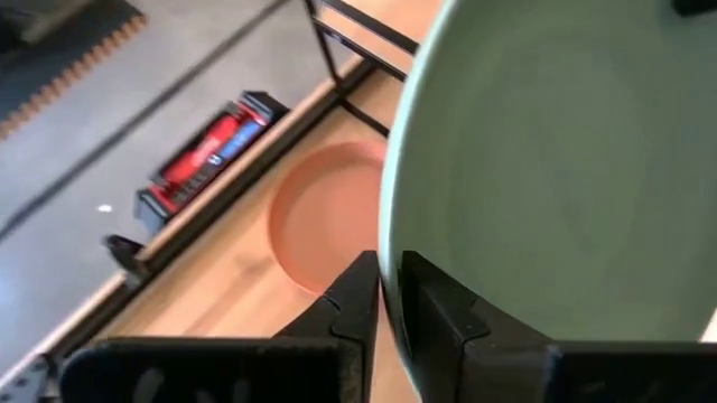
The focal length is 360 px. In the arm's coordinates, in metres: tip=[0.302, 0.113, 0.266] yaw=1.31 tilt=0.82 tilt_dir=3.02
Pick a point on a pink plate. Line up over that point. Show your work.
Pink plate: pixel (325, 205)
Going straight down, the gripper lands at: (394, 267)
Error right in the image ≈ -0.094 m
Error up in the image ≈ 0.157 m
Image right, in the arm's axes = (cos(yaw), sin(yaw)) = (cos(1.31), sin(1.31)) = (0.258, 0.966)
Image up, in the arm's axes = (-sin(yaw), cos(yaw)) = (-0.966, 0.258)
Move = error right · image right + error up · image up = -0.094 · (0.258, 0.966) + 0.157 · (-0.966, 0.258) = (-0.176, -0.050) m
New position = tip + move = (0.302, 0.113) + (-0.176, -0.050) = (0.126, 0.063) m
Distance to move = √((-0.176)² + (-0.050)²) = 0.183 m
Lined up to begin with (within 0.02 m)? 0.183 ≥ 0.02, so no
